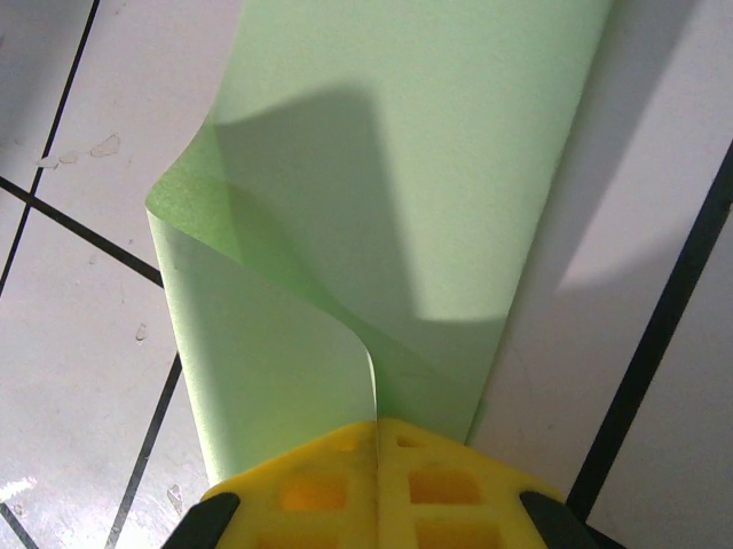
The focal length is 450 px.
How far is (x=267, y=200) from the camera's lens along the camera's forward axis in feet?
0.374

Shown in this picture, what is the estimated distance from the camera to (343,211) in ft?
0.341

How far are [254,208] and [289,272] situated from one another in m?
0.021

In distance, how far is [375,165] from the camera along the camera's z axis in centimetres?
10.2

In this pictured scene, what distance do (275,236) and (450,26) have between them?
0.204 ft

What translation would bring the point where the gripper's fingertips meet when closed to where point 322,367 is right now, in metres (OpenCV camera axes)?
(-0.012, -0.015, 0.008)

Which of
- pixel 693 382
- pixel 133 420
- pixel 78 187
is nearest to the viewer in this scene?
pixel 693 382

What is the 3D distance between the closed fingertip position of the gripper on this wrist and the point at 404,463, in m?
0.022

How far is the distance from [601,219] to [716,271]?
19 mm

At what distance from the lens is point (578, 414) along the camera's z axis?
0.263 ft

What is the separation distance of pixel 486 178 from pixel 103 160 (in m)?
0.129

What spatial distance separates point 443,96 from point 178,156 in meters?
0.081

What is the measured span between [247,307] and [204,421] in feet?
0.107

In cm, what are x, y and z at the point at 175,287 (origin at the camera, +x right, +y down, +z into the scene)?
(-5.1, 0.2, 12.1)

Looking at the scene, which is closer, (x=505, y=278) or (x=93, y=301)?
(x=505, y=278)

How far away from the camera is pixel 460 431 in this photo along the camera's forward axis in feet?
0.293

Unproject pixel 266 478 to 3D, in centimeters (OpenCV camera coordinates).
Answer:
(-1.5, 3.0, 6.9)

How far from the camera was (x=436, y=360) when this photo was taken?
92 millimetres

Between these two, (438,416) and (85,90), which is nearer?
(438,416)

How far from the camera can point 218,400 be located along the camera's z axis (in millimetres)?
111

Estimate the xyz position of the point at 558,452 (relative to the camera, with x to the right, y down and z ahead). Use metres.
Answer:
(0.035, 0.031, 0.081)

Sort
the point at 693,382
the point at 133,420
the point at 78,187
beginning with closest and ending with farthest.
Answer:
1. the point at 693,382
2. the point at 133,420
3. the point at 78,187

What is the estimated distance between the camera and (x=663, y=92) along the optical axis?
0.079 metres

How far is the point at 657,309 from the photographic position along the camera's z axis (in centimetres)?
7.6

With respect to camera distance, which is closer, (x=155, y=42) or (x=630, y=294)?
(x=630, y=294)

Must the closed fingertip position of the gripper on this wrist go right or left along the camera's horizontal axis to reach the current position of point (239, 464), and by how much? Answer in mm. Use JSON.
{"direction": "left", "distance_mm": 32}

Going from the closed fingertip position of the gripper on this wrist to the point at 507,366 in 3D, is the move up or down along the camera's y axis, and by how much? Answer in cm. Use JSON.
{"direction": "up", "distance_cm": 1.8}
